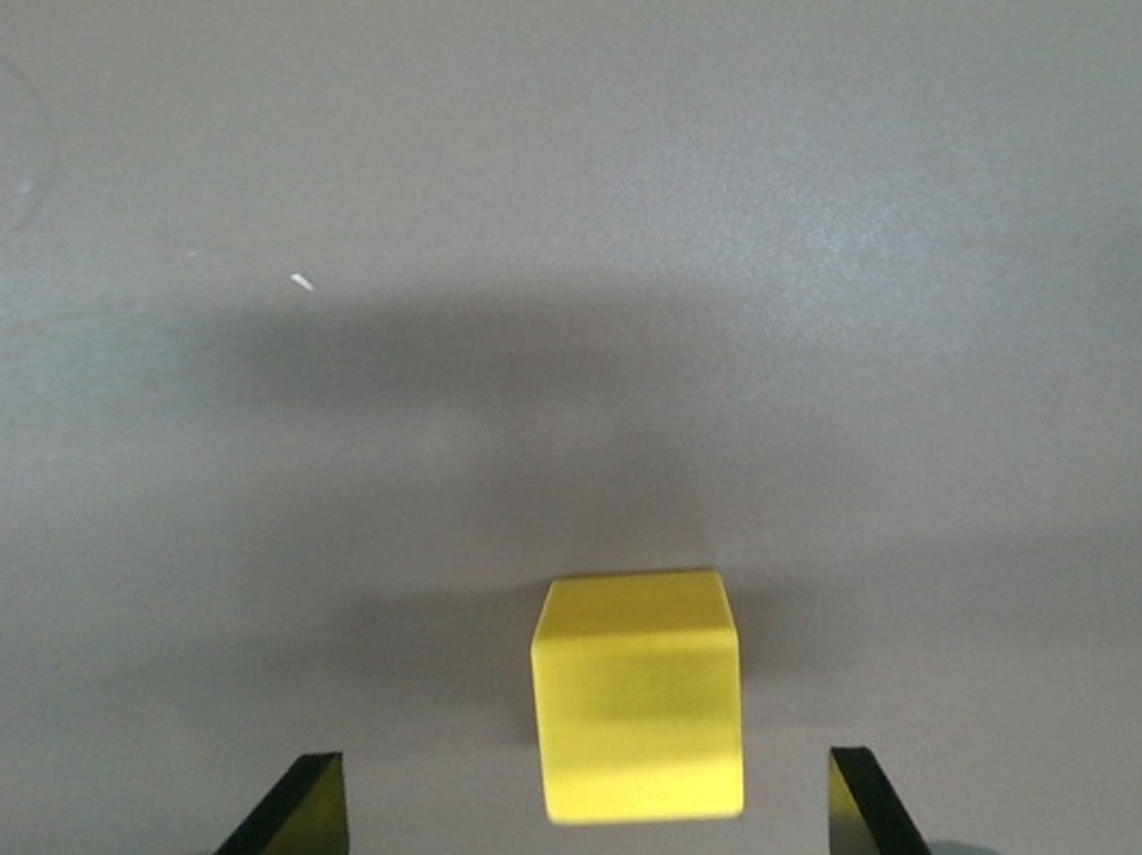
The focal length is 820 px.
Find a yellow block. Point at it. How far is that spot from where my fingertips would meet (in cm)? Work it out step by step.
Where the fingertips would meet: at (587, 764), depth: about 16.4 cm
Yellow block: at (637, 696), depth: about 19.8 cm
Forward = object depth - fingertip depth = 19.8 - 16.4 = 3.4 cm
Right of the fingertips: about 1.0 cm
Down from the fingertips: about -0.4 cm
Distance = sqrt(forward^2 + right^2 + down^2) = sqrt(3.4^2 + 1.0^2 + (-0.4)^2) = 3.6 cm
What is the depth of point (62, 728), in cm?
25.1
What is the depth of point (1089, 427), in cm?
23.1
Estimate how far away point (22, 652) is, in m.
0.247
